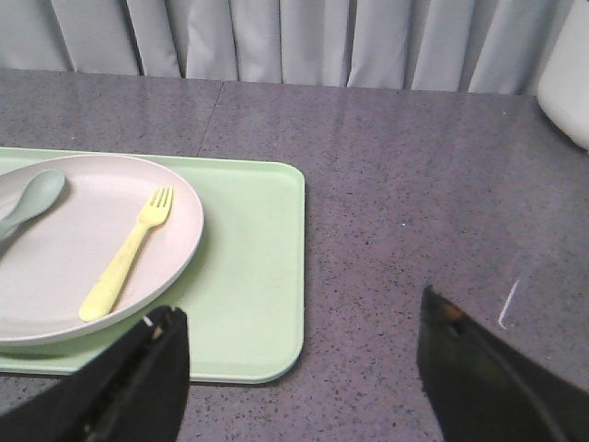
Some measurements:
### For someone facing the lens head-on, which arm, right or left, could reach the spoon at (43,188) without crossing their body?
right

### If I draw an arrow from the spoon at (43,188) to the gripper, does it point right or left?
right

